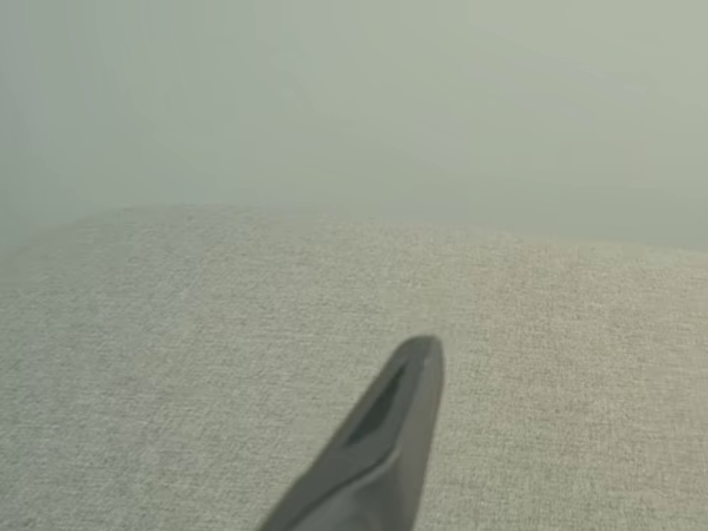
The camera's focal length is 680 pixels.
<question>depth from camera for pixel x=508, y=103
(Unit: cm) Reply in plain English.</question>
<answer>The estimated depth of pixel x=508, y=103 from the camera is 64.8 cm.</answer>
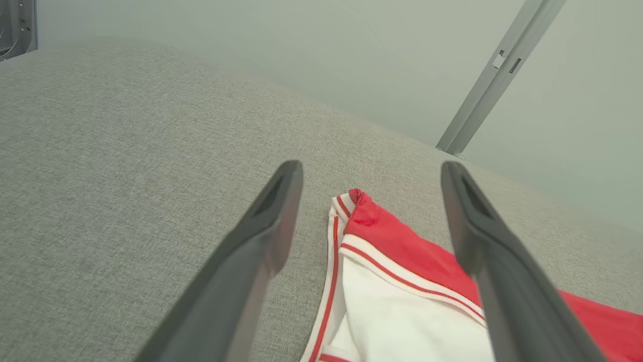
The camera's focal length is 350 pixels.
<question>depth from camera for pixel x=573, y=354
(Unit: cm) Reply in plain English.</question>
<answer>The estimated depth of pixel x=573, y=354 from the camera is 5.5 cm.</answer>
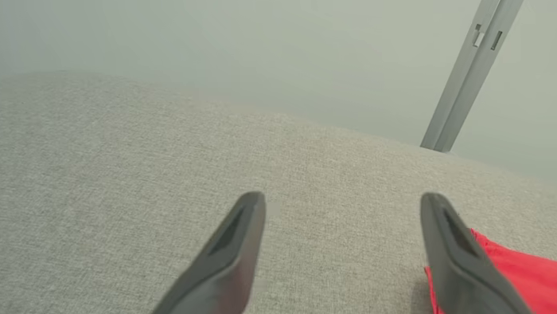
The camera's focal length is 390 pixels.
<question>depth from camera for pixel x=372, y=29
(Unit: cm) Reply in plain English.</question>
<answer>The estimated depth of pixel x=372, y=29 from the camera is 63.9 cm.</answer>
